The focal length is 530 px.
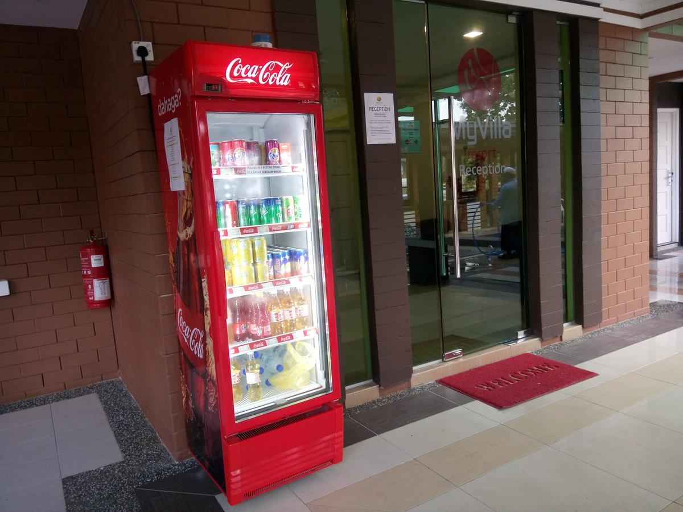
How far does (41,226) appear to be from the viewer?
423cm

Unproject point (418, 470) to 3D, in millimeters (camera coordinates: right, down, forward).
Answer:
(412, 1154, 2852)

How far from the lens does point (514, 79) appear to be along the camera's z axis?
4.52 meters

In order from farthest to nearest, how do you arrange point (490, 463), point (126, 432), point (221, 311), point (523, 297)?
point (523, 297)
point (126, 432)
point (490, 463)
point (221, 311)

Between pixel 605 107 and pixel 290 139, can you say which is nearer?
pixel 290 139

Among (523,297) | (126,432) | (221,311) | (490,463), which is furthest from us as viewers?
(523,297)

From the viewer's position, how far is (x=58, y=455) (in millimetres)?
3268

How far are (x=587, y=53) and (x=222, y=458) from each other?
14.9 feet

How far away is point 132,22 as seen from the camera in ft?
9.13

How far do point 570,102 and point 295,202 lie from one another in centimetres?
330

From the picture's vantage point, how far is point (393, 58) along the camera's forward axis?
146 inches

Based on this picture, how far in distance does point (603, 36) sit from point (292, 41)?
3.31 meters

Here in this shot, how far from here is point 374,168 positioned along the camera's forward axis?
3.65 m

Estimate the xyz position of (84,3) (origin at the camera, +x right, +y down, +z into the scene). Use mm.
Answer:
(-1784, -1752, 3676)

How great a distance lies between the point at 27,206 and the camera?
164 inches

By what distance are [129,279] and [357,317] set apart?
64.2 inches

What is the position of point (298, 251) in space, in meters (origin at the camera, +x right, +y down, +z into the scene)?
(-0.23, -0.02, 2.82)

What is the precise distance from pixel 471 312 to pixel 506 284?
1.54 ft

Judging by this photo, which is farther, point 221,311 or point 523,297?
point 523,297

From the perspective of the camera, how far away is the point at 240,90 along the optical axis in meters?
2.41

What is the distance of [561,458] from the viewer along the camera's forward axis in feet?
9.42

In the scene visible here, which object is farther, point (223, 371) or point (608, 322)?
point (608, 322)

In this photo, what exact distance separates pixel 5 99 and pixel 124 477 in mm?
2984
